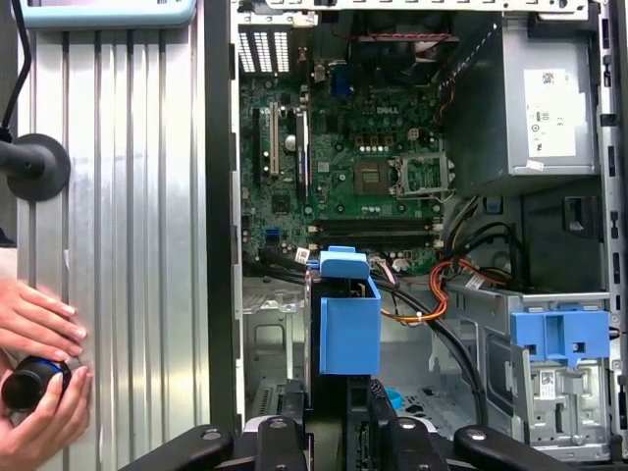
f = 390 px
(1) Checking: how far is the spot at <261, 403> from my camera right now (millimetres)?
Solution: ~410 mm
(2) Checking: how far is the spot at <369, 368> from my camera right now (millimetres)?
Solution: ~125 mm
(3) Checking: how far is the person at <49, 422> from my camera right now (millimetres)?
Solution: ~416 mm
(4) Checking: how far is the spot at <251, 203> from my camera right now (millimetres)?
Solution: ~464 mm
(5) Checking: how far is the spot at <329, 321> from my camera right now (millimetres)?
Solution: ~125 mm
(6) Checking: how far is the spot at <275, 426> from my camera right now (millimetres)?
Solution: ~109 mm
